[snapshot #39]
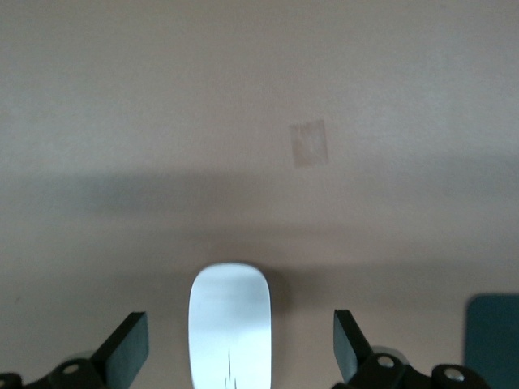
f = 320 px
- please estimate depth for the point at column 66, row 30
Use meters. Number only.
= 0.214
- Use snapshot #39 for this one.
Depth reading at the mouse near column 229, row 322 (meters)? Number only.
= 0.223
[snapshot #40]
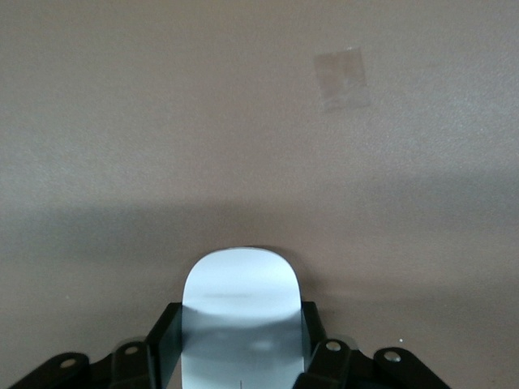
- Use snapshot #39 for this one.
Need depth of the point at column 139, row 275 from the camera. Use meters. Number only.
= 0.236
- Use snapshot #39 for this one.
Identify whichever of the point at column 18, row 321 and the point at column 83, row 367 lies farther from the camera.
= point at column 18, row 321
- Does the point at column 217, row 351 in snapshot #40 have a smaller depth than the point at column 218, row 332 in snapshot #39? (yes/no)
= Yes.
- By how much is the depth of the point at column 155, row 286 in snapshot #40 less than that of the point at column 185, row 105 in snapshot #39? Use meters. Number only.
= 0.051
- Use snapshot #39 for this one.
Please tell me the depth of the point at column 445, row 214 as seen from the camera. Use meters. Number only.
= 0.217
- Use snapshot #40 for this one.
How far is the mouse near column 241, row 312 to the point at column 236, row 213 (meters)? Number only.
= 0.048
